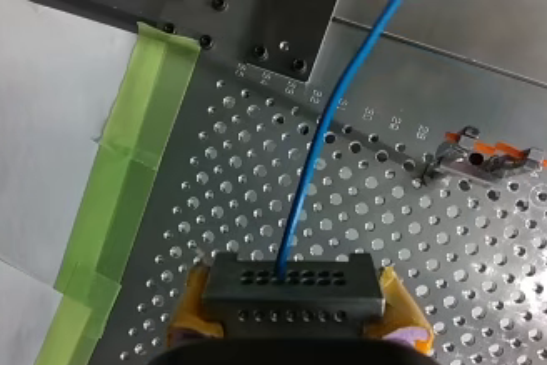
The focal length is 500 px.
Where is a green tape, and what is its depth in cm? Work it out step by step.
Pixel: (164, 55)
Edges: (79, 210), (138, 229)
Size in pixels = √((138 − 79)² + (229 − 210)²) = 62 px
Physical size ≈ 5.0 cm
Depth = focal length × physical size / size in pixels = 500 × 5.0 / 62 = 40.3 cm
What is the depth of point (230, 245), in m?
0.375
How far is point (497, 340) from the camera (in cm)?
35.1
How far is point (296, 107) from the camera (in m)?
0.367
